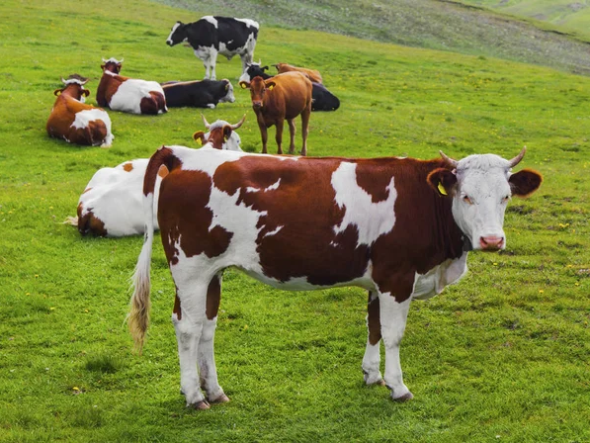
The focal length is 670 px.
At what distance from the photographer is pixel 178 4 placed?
2220 inches

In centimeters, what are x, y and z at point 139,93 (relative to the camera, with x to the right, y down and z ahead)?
(-509, -420, 2203)

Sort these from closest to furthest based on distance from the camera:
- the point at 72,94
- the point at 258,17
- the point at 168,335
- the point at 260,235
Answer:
1. the point at 260,235
2. the point at 168,335
3. the point at 72,94
4. the point at 258,17

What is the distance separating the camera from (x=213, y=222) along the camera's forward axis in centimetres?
680

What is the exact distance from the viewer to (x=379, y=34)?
58756 millimetres

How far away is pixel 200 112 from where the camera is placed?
2275 cm

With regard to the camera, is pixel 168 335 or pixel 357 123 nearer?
pixel 168 335

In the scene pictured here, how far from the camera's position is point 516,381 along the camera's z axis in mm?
7474

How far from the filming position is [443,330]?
8869mm

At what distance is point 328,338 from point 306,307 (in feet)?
3.55

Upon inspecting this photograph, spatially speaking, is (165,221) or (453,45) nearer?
(165,221)

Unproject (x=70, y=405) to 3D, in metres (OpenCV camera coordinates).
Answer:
(-2.38, 1.96, 7.13)

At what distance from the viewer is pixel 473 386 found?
7486 millimetres

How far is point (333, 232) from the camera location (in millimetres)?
6825

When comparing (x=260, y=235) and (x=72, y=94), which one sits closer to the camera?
(x=260, y=235)

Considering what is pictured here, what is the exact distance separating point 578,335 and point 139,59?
1042 inches

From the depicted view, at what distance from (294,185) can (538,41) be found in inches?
2753

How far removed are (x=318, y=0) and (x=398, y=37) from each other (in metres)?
14.1

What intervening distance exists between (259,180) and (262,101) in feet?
37.0

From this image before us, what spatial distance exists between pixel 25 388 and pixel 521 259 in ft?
26.2

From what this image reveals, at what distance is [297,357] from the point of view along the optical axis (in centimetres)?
828

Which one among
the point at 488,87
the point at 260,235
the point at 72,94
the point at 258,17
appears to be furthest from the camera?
the point at 258,17

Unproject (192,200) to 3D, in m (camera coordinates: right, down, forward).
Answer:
(-1.05, -0.22, 6.86)
